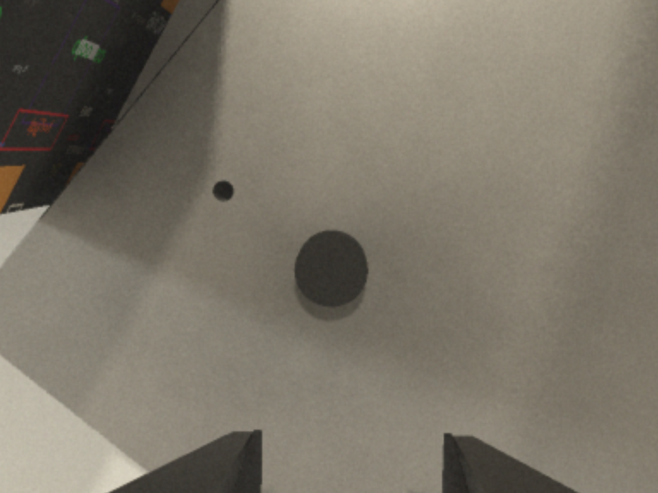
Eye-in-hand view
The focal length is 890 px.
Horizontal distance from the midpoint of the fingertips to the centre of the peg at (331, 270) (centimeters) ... 2.7 cm
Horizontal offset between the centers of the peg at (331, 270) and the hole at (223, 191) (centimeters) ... 2.8 cm
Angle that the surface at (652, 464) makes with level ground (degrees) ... 0°
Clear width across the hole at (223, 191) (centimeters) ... 0.5 cm
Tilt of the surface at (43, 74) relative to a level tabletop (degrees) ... 90°
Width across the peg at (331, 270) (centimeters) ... 1.5 cm
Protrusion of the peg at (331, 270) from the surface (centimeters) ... 0.9 cm
